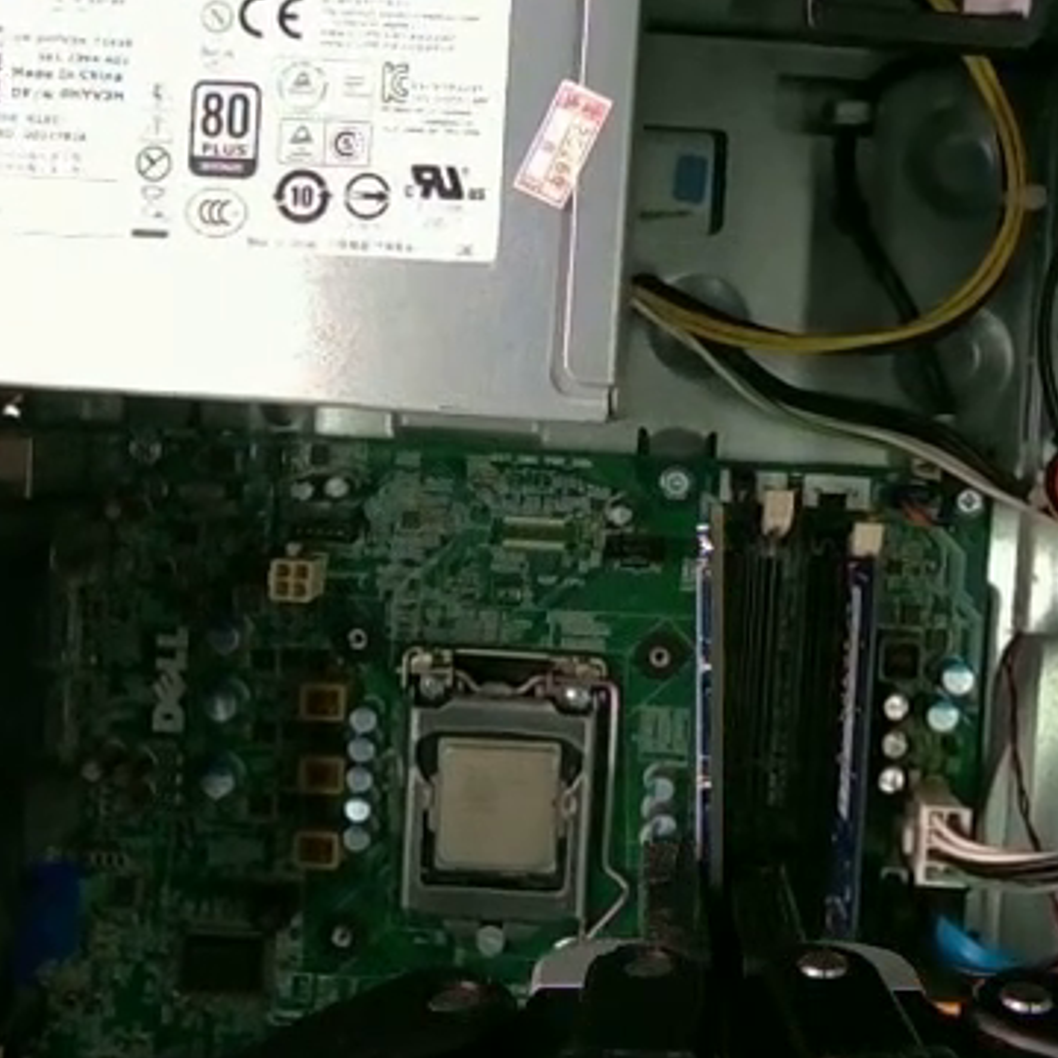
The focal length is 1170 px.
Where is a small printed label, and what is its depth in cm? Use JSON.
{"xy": [574, 119], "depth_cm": 14.6}
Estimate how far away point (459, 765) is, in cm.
28.2
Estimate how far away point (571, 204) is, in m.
0.15
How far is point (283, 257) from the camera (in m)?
0.15
